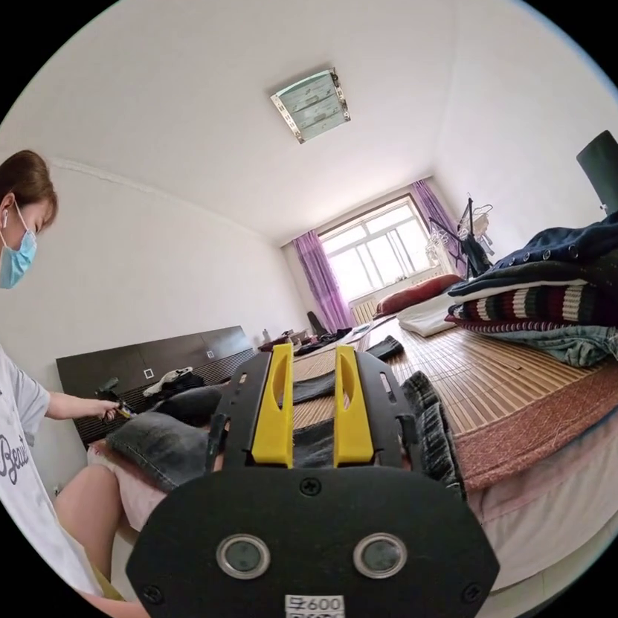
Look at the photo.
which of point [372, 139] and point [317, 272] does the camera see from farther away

Point [317, 272].

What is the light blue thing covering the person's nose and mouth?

It is a face mask.

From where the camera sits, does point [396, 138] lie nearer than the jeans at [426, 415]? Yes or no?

No.

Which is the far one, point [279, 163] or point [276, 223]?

Point [276, 223].

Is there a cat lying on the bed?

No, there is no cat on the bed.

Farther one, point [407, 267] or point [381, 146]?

Point [407, 267].

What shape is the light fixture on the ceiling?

Roughly square

